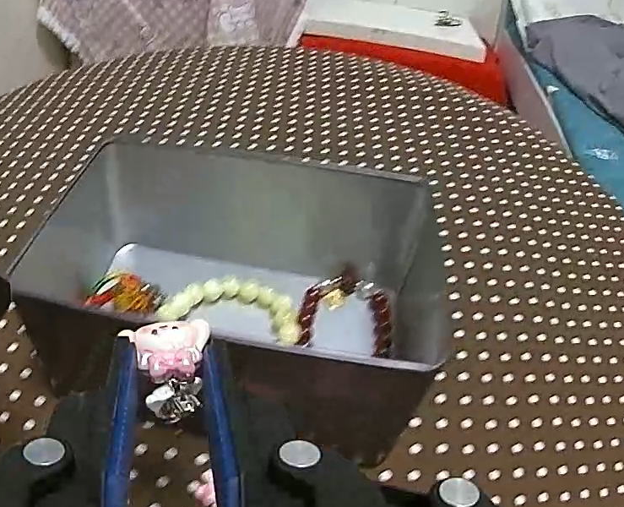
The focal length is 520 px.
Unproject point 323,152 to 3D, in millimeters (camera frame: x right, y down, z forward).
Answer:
(9, -66, 342)

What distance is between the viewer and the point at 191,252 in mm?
253

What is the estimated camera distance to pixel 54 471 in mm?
64

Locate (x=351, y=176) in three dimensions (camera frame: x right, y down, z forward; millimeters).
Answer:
(17, -31, 214)

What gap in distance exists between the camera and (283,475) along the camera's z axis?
74mm

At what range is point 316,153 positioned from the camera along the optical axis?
0.34 m

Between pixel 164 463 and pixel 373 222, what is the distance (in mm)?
131

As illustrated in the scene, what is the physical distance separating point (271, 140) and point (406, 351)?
7.71 inches

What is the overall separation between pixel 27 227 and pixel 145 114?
0.450 ft

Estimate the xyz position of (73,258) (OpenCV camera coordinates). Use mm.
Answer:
(-97, 3, 199)

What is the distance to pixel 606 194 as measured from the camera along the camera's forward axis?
35.1 cm

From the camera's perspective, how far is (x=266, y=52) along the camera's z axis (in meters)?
0.45

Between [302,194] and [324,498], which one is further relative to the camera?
[302,194]

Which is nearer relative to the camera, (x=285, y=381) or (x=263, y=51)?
(x=285, y=381)

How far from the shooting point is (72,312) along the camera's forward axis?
0.15 m

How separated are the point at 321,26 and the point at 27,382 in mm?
1429

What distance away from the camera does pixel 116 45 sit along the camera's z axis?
3.507 ft

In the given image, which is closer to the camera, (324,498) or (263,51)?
(324,498)

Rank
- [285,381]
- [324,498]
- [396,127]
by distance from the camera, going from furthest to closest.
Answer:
[396,127] > [285,381] > [324,498]

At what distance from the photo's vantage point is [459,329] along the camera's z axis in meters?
0.25

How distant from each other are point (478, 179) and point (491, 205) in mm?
27

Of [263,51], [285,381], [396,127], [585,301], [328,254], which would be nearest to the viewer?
[285,381]

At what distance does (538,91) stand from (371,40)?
0.50 metres
